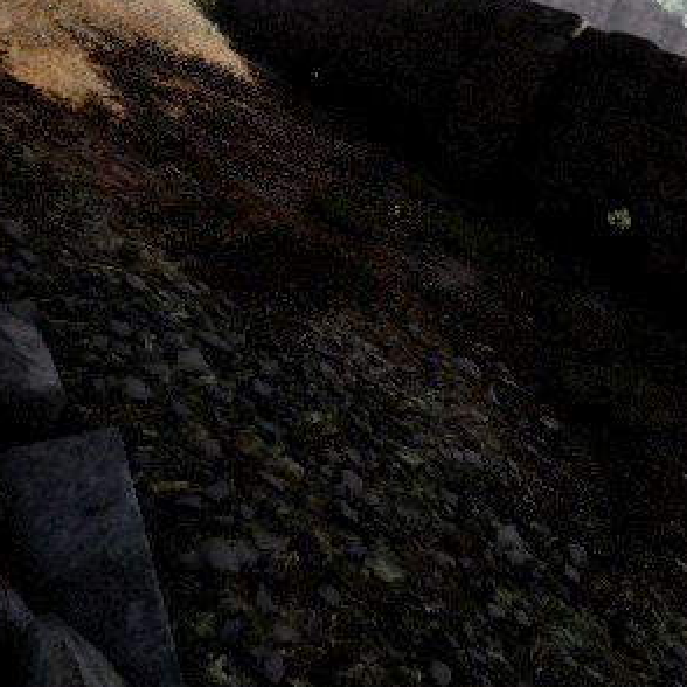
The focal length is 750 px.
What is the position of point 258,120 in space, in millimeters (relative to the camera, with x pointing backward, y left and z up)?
(-9903, 1197, 3033)

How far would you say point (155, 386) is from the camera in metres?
3.85

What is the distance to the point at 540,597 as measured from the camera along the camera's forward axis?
156 inches

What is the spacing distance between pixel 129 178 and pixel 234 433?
307 cm

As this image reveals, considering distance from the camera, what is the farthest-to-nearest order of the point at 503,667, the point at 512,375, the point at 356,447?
the point at 512,375 > the point at 356,447 > the point at 503,667

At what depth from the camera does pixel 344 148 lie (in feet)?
36.1

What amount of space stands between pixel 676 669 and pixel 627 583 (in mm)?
571

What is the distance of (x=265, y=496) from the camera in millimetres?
3574

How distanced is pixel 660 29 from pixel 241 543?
106 feet

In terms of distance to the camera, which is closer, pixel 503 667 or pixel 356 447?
pixel 503 667

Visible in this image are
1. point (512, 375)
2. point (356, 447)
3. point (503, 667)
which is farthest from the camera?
point (512, 375)

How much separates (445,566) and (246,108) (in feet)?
26.0

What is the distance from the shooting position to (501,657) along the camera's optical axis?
135 inches

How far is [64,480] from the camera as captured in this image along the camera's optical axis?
270 centimetres

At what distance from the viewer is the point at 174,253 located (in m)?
5.31

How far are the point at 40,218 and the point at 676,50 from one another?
30.8 meters

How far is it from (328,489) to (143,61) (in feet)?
22.9

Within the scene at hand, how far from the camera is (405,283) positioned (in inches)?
280

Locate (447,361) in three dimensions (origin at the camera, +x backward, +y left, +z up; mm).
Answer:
(-6001, -780, -122)

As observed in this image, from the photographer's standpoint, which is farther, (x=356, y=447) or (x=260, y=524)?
(x=356, y=447)

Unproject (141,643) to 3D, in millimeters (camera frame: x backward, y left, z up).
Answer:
(-2366, 654, -948)

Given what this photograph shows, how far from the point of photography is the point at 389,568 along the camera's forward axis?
356 cm
